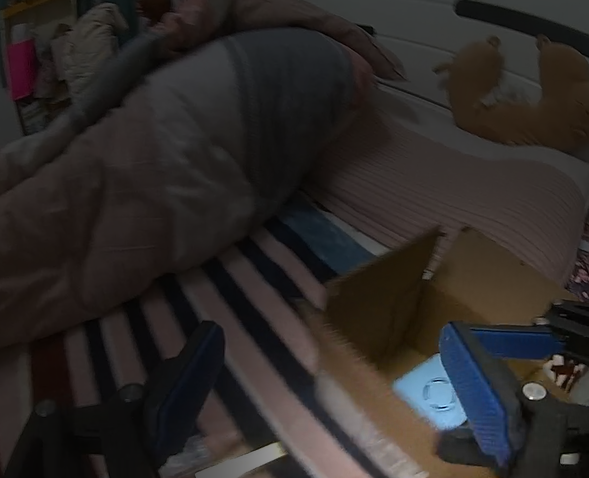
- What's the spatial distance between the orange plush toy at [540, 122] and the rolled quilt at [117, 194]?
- 76.5 centimeters
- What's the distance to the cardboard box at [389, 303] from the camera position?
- 29.6 centimeters
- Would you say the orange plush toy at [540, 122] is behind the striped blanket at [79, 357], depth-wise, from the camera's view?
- yes
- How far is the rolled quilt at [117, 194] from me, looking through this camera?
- 38.3 centimeters
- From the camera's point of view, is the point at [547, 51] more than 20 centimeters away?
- yes
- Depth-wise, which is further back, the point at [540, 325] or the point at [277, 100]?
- the point at [277, 100]
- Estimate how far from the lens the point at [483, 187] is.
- 48.5 centimeters
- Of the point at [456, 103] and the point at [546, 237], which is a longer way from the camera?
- the point at [456, 103]
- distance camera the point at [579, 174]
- 44.0 centimeters
